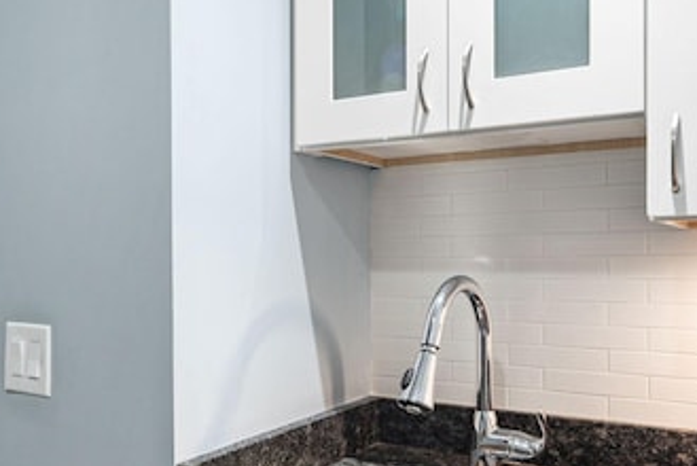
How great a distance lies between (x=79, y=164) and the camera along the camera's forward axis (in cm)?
124

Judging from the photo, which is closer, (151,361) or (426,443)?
(151,361)

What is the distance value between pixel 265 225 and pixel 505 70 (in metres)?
0.51

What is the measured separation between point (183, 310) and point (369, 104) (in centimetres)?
50

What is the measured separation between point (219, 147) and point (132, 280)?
0.27 meters

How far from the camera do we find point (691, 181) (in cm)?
100

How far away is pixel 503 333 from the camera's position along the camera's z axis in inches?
59.2

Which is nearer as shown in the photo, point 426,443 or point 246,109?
point 246,109

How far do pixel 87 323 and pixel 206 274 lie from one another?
223mm

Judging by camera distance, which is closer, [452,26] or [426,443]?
[452,26]

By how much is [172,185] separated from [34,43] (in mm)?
425

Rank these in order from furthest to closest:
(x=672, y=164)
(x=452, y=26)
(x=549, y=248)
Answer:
1. (x=549, y=248)
2. (x=452, y=26)
3. (x=672, y=164)

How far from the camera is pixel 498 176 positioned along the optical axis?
1.53 meters

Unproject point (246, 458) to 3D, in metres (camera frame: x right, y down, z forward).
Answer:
(-0.18, 0.40, 1.21)

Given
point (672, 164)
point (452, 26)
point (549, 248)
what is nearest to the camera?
point (672, 164)

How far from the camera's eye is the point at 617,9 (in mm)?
1084

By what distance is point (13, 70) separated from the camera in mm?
1344

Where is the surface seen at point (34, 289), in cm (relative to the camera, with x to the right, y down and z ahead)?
(-56, 10, 128)

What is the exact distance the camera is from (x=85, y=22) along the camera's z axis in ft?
4.12

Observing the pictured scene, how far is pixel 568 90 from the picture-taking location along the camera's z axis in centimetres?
112

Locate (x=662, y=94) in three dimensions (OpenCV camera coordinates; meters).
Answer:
(0.45, -0.20, 1.03)

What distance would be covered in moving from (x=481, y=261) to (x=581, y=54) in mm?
545

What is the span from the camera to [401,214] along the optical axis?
1644 mm
